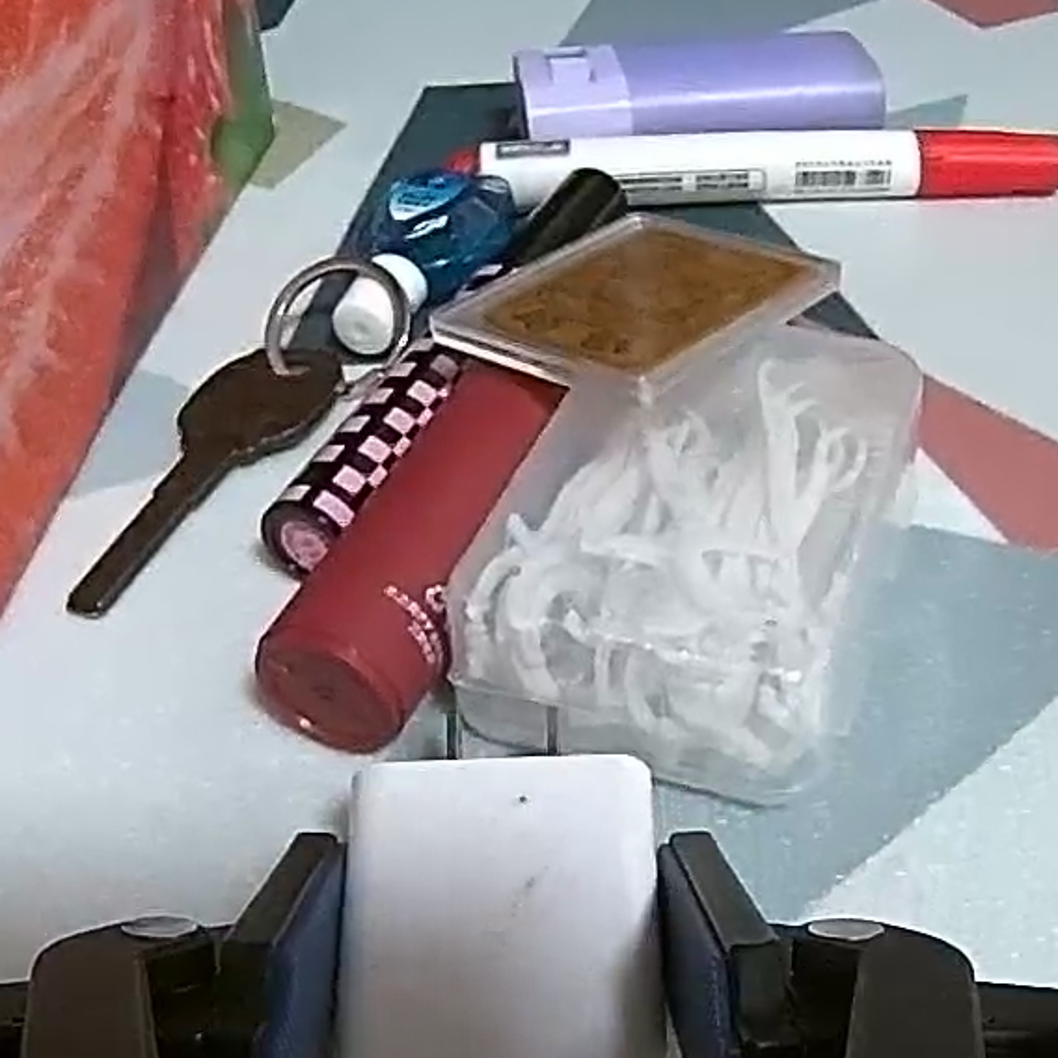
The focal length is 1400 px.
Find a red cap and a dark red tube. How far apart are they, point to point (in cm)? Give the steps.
Red cap: pixel (991, 168), depth ≈ 31.4 cm
Dark red tube: pixel (412, 582), depth ≈ 20.2 cm
Difference in the image plane ≈ 16.2 cm
Depth difference = 31.4 - 20.2 = 11.2 cm
Straight-line distance = √(difference in the image plane² + depth difference²) = √(16.2² + 11.2²) = 19.7 cm
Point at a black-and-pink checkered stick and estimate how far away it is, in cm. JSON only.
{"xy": [384, 451], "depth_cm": 23.5}
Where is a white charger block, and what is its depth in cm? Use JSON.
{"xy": [500, 963], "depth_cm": 12.4}
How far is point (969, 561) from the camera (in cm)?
22.7
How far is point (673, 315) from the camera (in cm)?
23.2
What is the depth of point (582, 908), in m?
0.127
